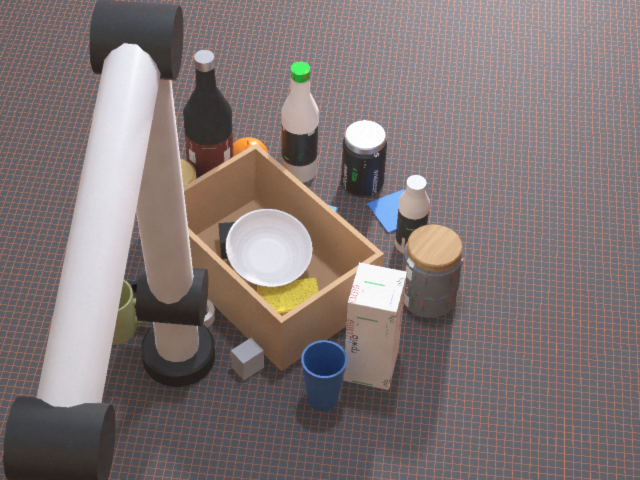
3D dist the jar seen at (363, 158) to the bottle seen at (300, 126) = 0.11 m
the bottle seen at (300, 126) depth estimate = 2.21 m
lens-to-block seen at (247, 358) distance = 2.02 m
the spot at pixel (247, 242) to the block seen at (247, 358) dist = 0.22 m
